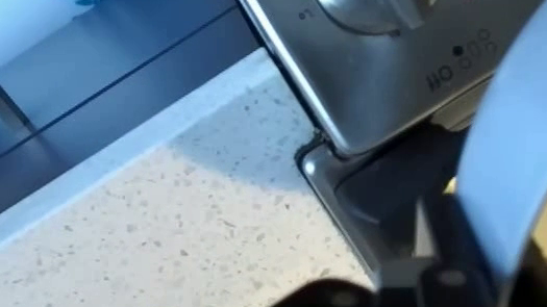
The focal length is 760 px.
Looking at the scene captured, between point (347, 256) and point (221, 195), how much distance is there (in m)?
0.07

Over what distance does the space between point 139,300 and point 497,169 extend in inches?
9.13

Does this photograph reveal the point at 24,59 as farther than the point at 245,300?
Yes

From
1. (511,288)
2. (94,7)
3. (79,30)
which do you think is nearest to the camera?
(511,288)

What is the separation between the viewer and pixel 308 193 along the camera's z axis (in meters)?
0.33

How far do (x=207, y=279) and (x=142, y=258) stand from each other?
31 mm

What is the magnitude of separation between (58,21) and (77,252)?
56.5cm

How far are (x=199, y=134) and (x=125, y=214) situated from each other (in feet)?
0.15

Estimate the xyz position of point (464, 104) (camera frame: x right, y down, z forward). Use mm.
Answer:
(76, -19, 299)

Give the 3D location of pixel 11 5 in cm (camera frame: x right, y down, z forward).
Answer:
(-27.7, -15.7, 83.7)

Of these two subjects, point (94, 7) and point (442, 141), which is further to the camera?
point (94, 7)

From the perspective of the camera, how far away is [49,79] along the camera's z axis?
59.3cm

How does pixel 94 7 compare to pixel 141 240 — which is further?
pixel 94 7

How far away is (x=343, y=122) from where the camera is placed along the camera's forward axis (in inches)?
11.51

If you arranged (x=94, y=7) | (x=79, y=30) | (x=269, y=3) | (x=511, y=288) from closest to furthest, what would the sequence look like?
(x=511, y=288), (x=269, y=3), (x=79, y=30), (x=94, y=7)

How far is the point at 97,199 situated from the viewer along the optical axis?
12.64 inches

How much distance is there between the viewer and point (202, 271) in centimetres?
34.1

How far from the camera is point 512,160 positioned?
0.457 feet

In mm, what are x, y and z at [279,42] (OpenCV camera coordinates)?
(3, -42, 288)

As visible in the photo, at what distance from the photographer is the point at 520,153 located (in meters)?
0.14

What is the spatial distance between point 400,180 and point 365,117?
3.2 centimetres

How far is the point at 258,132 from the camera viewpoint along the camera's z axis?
0.32m

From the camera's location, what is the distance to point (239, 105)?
0.31 metres
